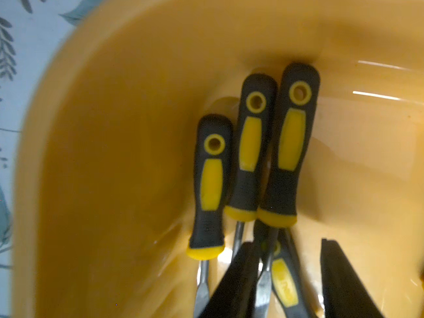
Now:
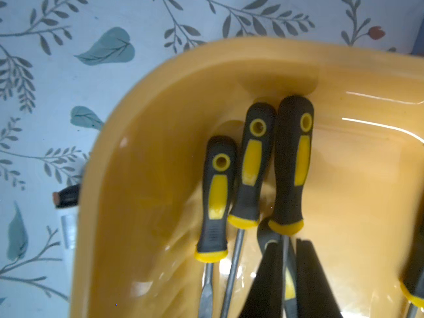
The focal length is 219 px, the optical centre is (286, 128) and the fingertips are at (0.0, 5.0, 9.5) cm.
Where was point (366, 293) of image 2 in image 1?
[381, 293]
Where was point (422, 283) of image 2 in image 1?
out of view
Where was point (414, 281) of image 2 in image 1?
out of view
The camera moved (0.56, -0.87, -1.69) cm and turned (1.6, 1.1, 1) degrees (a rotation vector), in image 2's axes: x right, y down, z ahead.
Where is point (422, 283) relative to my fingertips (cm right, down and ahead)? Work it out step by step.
Match in image 1: out of view, so can't triangulate
Depth by eye: about 11.6 cm
Right of the camera: about 7.2 cm
Down from the camera: about 7.7 cm
Offset = (right, down, depth) - fingertips = (7.2, 7.7, 11.6) - (0.0, 5.0, 9.5) = (7.2, 2.7, 2.1) cm
Would the fingertips close on that exact spot? no
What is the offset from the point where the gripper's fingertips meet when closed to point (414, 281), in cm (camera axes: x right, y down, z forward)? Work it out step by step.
Match in image 1: out of view, so can't triangulate
Depth by eye: about 11.9 cm
Right of the camera: about 7.0 cm
Down from the camera: about 7.8 cm
Offset = (right, down, depth) - fingertips = (7.0, 7.8, 11.9) - (0.0, 5.0, 9.5) = (7.0, 2.8, 2.4) cm
Would the fingertips close on that exact spot? no
